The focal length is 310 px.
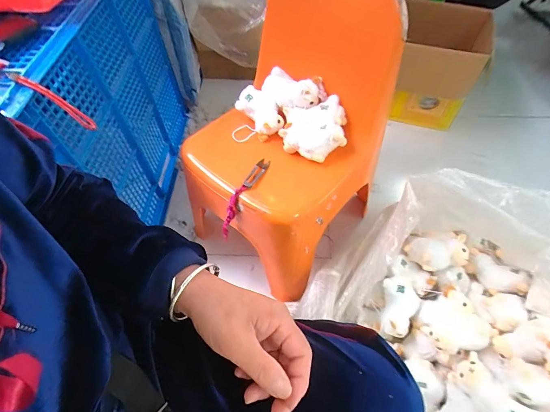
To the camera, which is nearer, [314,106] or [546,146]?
[314,106]

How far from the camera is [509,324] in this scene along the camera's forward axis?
62.3cm

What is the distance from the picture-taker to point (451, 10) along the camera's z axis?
41.10 inches

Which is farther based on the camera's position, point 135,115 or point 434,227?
point 135,115

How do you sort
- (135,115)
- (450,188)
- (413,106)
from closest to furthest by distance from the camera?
(450,188) → (135,115) → (413,106)

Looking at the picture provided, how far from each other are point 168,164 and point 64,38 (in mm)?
487

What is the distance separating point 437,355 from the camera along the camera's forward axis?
25.21 inches

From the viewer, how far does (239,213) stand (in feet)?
1.977

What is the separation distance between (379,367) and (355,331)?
0.157 ft

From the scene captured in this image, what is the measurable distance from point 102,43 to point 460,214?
0.794 metres

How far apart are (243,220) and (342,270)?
24.5 cm

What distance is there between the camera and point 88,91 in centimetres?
59.3

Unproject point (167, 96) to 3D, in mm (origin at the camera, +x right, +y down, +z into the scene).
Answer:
(-333, -338, 961)

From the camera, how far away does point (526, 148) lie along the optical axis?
1.136m

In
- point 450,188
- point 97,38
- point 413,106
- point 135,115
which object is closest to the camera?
point 450,188

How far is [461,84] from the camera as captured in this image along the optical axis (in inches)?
41.22

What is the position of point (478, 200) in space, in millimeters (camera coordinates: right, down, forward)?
(368, -10, 563)

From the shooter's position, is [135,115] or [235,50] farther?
[235,50]

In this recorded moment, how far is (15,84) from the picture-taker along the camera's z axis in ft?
1.469

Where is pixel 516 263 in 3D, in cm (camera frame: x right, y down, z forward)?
(54.1, 12.9, 69.7)

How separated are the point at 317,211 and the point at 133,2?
686mm

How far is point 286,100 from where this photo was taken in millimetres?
660

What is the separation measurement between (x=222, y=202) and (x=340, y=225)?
43.5 centimetres
